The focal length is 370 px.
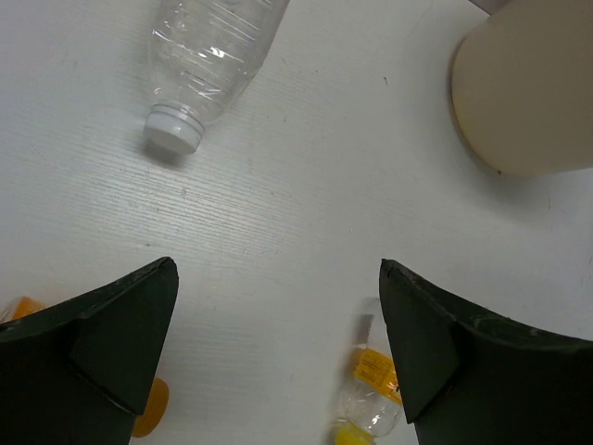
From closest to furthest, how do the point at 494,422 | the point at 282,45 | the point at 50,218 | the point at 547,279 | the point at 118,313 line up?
1. the point at 494,422
2. the point at 118,313
3. the point at 50,218
4. the point at 282,45
5. the point at 547,279

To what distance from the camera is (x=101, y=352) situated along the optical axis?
3.60 inches

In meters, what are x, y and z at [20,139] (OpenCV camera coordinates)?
(-0.192, -0.062, 0.258)

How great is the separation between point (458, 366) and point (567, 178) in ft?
2.003

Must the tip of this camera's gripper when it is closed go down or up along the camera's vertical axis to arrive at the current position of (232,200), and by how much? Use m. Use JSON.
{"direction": "up", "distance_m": 0.039}

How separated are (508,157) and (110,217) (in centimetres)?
42.8

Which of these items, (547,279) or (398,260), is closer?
(398,260)

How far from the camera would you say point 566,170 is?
416mm

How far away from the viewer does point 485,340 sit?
0.067 meters

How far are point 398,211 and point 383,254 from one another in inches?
2.04

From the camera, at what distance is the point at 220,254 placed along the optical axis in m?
0.312

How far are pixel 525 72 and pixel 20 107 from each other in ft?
1.453

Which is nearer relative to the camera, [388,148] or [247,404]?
[247,404]

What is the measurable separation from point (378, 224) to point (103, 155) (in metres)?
0.266

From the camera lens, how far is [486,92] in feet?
1.302

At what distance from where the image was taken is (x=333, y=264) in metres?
0.358

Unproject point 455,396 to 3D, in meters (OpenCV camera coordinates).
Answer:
(0.037, 0.038, 0.080)

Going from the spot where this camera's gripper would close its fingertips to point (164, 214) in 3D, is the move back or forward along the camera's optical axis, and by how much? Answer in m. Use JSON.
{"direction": "forward", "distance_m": 0.146}

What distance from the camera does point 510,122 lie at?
38.9cm

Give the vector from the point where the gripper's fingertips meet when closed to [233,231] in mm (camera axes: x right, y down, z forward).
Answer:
(-43, -12, 169)

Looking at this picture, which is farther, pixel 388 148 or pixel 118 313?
pixel 388 148

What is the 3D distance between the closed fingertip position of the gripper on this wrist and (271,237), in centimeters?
18.4

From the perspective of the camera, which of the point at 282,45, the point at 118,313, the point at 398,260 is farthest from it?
the point at 398,260

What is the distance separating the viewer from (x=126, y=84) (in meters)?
0.291

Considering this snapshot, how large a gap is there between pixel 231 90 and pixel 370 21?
23.2cm

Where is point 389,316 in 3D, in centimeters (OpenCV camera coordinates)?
(3.7, 3.3, 13.3)

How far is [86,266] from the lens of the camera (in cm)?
26.9
